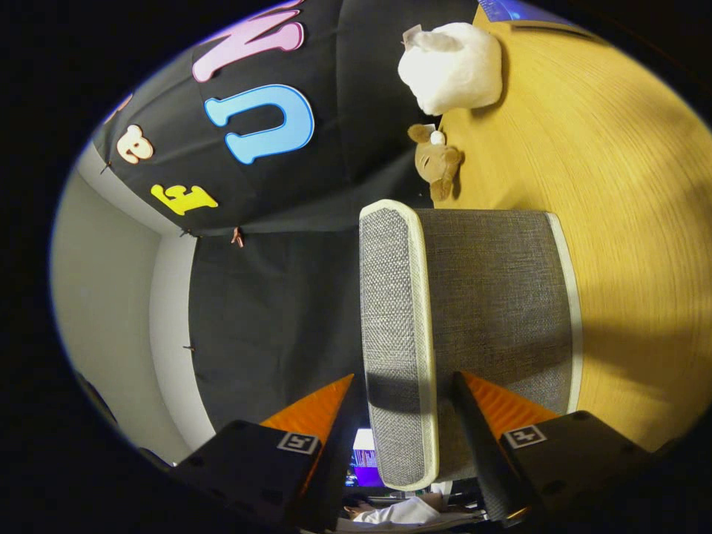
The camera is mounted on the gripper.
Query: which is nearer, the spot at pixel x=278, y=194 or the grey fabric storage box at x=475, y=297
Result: The grey fabric storage box at x=475, y=297 is nearer the lens.
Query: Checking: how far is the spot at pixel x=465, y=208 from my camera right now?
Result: The spot at pixel x=465, y=208 sits about 43.2cm away.
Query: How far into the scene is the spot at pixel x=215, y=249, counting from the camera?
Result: 128.5cm or so.
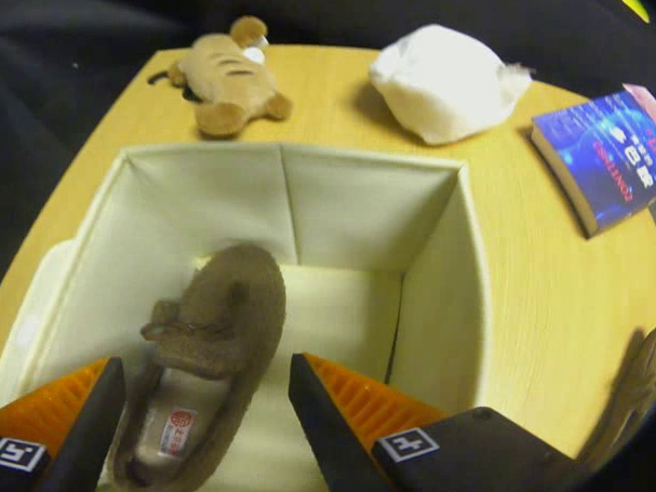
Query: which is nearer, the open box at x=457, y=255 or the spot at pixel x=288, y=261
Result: The open box at x=457, y=255 is nearer the lens.
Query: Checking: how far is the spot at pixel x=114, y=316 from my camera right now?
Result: The spot at pixel x=114, y=316 sits about 17.5cm away.
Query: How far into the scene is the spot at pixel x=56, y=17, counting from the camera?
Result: 41.2cm or so.
